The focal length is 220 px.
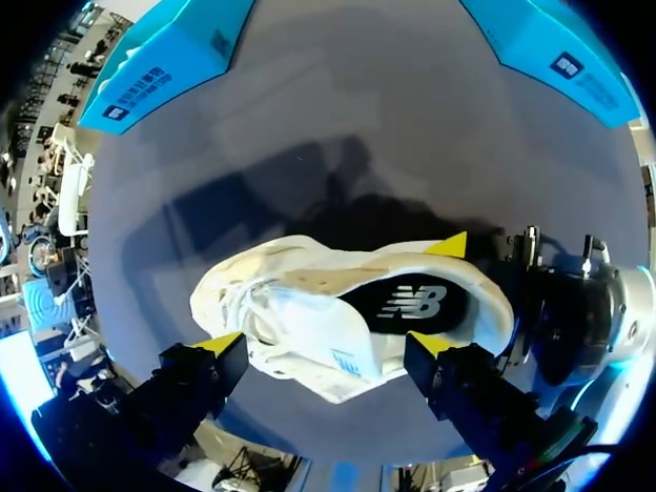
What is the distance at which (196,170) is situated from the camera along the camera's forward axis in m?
0.25

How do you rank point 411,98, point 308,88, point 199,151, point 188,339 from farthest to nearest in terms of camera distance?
point 188,339
point 199,151
point 308,88
point 411,98

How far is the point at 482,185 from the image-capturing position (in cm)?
18.8

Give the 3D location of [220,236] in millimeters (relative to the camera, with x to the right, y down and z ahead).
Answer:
(-132, -13, 251)

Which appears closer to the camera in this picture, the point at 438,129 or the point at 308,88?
the point at 438,129

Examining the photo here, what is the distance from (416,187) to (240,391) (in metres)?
0.36

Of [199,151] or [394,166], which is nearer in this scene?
[394,166]

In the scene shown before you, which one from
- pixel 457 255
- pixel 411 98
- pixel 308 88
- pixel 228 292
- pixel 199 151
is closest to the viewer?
pixel 457 255

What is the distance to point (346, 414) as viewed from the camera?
0.769ft

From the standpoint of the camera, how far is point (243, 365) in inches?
3.85

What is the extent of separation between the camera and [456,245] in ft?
0.49

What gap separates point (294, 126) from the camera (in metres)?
0.22

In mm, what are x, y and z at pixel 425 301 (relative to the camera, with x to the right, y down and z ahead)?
(82, 46, 172)

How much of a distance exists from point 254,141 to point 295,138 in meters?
0.05

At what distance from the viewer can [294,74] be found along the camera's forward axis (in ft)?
0.72

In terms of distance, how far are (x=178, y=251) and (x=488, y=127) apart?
435 mm

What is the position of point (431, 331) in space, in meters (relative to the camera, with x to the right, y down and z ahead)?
(0.089, 0.073, 0.166)

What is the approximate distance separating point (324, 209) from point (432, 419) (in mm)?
314

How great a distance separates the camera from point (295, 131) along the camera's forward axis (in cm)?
22.4

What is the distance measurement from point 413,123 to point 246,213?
0.21 metres

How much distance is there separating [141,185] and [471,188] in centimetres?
49.8

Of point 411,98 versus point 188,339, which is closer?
point 411,98

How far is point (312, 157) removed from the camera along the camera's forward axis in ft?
0.73
